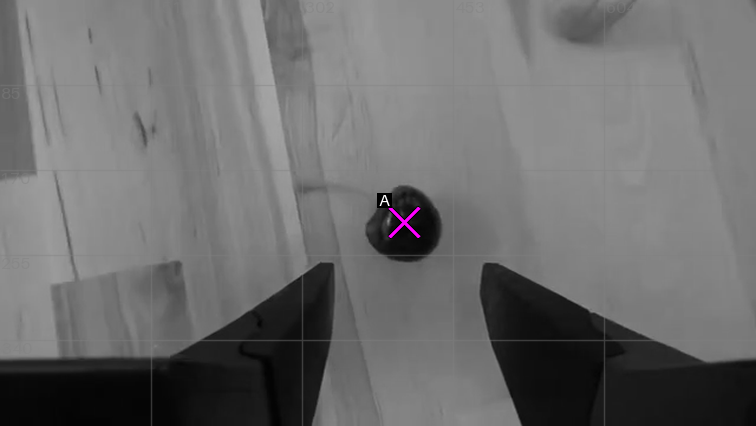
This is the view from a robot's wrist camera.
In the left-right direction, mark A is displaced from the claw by 2 millimeters to the left.
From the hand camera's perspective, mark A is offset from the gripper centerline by 8 millimeters up.
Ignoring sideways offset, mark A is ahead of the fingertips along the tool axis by 26 millimeters.
